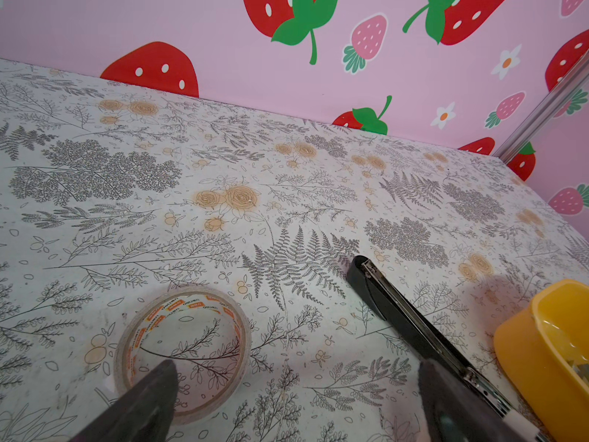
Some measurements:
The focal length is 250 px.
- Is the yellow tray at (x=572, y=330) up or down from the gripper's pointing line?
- down
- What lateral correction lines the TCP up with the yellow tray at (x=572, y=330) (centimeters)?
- right 35.1 centimeters
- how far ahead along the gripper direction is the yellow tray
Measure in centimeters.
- 16.4 centimeters
